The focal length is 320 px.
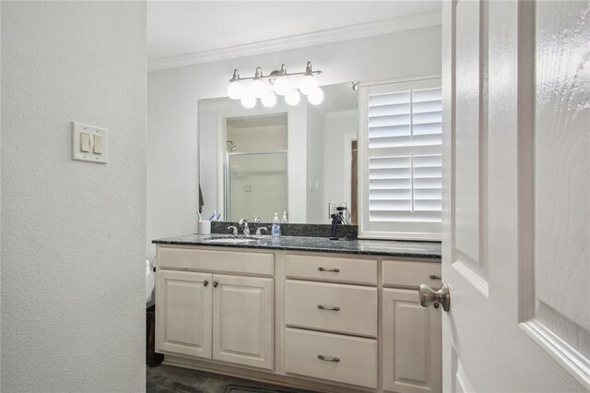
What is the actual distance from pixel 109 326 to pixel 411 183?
76.2 inches

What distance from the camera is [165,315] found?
89.4 inches

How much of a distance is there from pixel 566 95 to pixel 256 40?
2.63 m

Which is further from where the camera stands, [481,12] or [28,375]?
[28,375]

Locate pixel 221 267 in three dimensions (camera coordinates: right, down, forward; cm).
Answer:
(-48, 47, 213)

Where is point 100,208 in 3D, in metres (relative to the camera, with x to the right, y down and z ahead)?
(-0.58, 0.04, 0.96)

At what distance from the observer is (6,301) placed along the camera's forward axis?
736 millimetres

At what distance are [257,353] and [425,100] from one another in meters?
2.03

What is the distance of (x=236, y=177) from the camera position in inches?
110

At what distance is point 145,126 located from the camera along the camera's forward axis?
1.12 metres

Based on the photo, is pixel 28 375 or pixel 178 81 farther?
pixel 178 81

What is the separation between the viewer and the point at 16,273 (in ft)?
2.47

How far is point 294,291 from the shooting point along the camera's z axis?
6.43 ft

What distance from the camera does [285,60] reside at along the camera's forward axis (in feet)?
8.59

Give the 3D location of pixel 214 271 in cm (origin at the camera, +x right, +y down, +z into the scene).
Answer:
(-54, 50, 215)

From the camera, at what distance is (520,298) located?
37 centimetres

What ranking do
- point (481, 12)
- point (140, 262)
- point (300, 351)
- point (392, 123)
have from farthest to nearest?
point (392, 123)
point (300, 351)
point (140, 262)
point (481, 12)

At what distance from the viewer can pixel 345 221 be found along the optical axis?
2430 mm

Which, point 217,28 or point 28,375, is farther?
point 217,28

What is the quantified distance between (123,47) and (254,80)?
1668 millimetres

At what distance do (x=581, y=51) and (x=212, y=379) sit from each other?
242cm

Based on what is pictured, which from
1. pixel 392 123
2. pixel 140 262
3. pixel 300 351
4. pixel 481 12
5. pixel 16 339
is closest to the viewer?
pixel 481 12

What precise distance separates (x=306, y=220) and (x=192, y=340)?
1176 mm
